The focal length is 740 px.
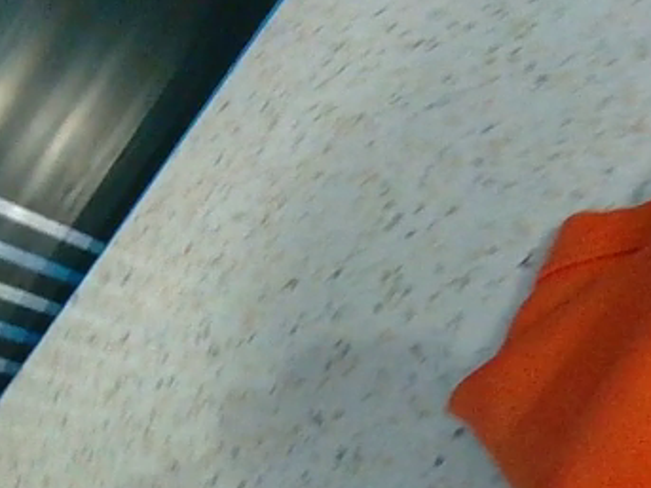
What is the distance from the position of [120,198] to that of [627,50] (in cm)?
23.0

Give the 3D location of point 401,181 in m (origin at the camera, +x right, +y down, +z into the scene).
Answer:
(0.022, -0.018, 0.213)

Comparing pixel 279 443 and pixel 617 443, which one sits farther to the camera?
pixel 279 443

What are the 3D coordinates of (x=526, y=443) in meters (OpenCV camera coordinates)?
(0.037, 0.037, 0.131)

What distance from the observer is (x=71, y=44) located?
0.298 m

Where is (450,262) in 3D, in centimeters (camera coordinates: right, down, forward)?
(3.3, 0.5, 19.0)

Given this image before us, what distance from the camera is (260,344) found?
229 millimetres

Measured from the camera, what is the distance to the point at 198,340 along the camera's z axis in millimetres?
252

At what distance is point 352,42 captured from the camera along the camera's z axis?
0.831 feet

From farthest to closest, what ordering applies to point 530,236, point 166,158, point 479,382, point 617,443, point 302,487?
point 166,158, point 302,487, point 530,236, point 479,382, point 617,443

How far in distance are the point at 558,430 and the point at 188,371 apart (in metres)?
0.155

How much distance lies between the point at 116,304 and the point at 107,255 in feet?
0.093

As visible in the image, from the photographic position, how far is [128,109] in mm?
318

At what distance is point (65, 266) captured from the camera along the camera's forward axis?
341 millimetres

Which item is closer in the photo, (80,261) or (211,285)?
(211,285)

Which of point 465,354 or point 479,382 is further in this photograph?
point 465,354

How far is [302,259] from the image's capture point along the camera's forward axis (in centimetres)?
23.0

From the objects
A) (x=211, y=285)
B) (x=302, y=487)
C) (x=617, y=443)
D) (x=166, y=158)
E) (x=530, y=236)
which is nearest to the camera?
(x=617, y=443)

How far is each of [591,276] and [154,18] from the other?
0.732ft

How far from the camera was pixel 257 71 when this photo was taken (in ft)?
0.942

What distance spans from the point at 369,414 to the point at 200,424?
6.9 cm

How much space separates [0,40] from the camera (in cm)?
28.7

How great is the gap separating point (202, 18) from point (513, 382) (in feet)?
0.744
